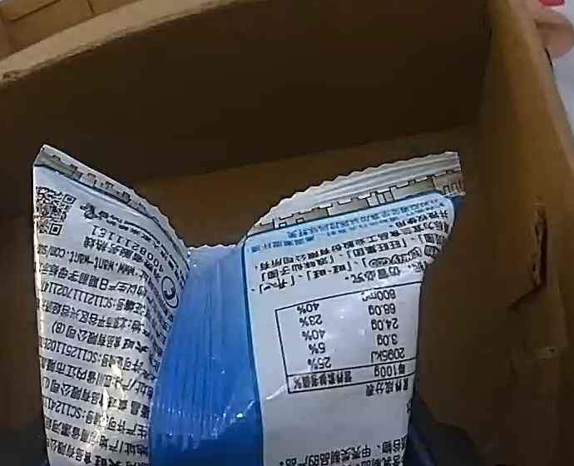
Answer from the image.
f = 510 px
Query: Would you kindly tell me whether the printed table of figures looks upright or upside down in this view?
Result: The table looks upside down in this view.
Query: camera to the box at (212, 86) distance pls
[metres]
Result: Estimated at 0.166 m.
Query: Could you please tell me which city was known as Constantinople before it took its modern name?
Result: Istanbul was formerly known as Constantinople.
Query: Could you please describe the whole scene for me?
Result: A blue and white plastic packet with crimped ends is inside an open brown cardboard box. The packet is covered in printed Chinese text, with a small table of figures on its right-hand part. A pale surface and a bit of something pinkish-red can be seen outside the box at the top right.
Query: camera-to-surface at (477, 347) minus camera-to-surface at (490, 66), in metres?
Result: The surface at (477, 347) is 0.026 m farther back.
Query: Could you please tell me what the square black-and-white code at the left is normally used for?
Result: It is normally scanned with a phone or reader to open a link or get information.
Query: The box at (212, 86) is how far from the surface at (477, 347), in metres?
Result: Somewhere around 0.132 m.
